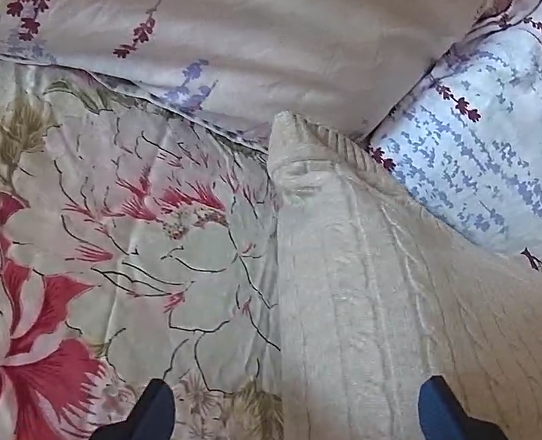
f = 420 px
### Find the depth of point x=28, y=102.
17.6 cm

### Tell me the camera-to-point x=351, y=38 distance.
19.8 cm

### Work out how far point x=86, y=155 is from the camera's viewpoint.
18.1 cm

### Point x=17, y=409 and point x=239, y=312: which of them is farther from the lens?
Point x=239, y=312

